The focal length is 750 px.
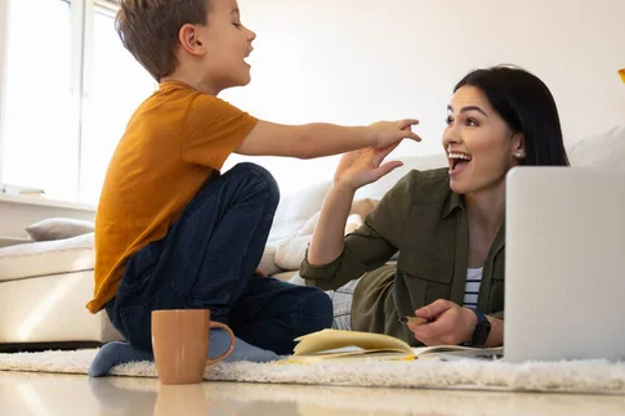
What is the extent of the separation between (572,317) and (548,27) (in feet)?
8.77

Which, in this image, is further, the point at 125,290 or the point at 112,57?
the point at 112,57

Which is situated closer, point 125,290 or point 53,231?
point 125,290

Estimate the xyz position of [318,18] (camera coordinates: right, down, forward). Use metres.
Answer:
(0.04, -1.11, 4.39)

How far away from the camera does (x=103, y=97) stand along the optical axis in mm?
4970

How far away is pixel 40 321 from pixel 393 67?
2.15 metres

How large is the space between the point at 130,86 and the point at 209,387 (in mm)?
4349

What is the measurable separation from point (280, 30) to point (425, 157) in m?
1.97

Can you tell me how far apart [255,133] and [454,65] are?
249 centimetres

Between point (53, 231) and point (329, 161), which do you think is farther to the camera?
point (329, 161)

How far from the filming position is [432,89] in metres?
3.77

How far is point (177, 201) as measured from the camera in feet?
4.48

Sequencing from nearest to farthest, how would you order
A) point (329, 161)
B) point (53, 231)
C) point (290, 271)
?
point (290, 271)
point (53, 231)
point (329, 161)

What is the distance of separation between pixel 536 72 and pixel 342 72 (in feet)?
4.06

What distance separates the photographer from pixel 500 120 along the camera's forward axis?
158 cm

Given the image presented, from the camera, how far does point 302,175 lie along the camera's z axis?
4.41 m

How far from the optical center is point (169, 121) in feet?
4.44

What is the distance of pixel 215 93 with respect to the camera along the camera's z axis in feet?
5.39

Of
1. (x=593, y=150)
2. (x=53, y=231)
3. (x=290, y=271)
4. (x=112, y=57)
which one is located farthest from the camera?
(x=112, y=57)

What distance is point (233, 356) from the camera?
1.28 meters

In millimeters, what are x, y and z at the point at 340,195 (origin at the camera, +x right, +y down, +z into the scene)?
(56, -25, 1478)

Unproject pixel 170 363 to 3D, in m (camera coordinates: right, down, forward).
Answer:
(-0.21, 0.23, 1.10)

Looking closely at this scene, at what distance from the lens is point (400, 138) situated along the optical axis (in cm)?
143
